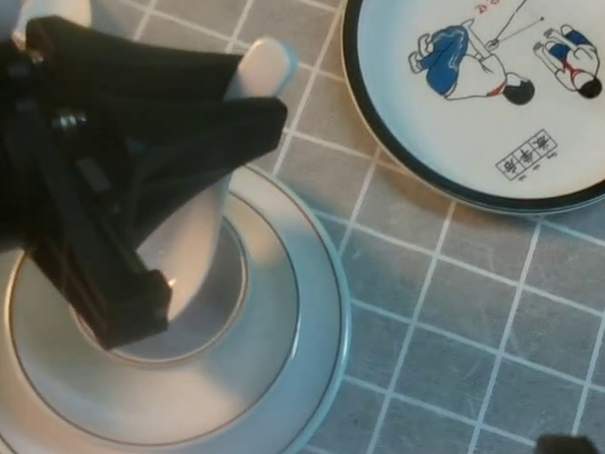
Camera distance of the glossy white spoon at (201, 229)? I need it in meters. about 0.355 m
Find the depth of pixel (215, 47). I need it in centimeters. about 50.6 cm
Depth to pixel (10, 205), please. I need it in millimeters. about 270 mm
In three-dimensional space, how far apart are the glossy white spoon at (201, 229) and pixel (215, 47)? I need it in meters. about 0.181 m
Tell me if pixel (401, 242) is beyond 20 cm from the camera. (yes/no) yes
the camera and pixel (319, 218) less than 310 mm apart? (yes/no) no
